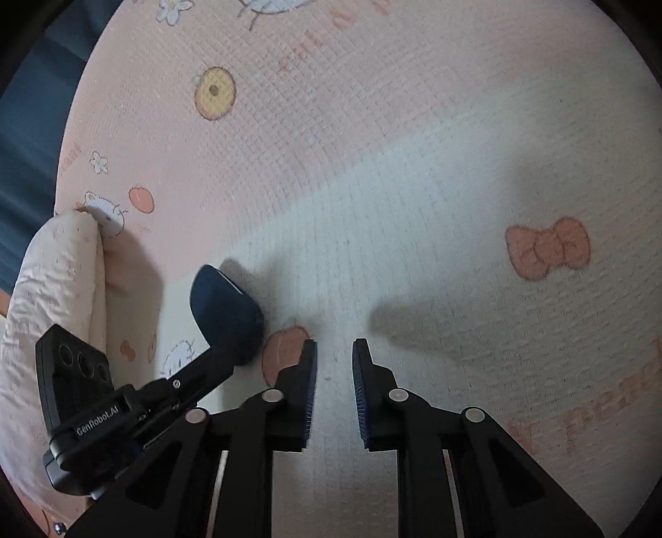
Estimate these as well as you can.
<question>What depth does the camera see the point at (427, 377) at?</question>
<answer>0.121 m</answer>
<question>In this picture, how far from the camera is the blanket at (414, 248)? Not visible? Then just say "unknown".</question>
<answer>0.157 m</answer>
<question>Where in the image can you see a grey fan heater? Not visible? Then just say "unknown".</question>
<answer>unknown</answer>
